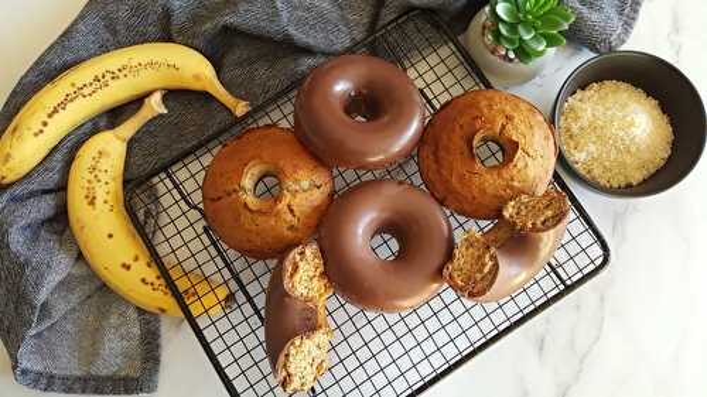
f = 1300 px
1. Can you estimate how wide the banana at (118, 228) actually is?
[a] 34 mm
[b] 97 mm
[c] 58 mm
[a] 34 mm
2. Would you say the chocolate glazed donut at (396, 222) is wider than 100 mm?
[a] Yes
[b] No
[b] No
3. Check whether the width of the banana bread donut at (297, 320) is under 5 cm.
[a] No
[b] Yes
[b] Yes
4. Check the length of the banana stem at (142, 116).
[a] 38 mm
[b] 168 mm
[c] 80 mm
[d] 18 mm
[a] 38 mm
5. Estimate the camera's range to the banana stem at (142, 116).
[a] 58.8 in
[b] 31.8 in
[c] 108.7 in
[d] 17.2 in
[b] 31.8 in
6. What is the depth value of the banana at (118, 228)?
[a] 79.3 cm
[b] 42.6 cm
[a] 79.3 cm
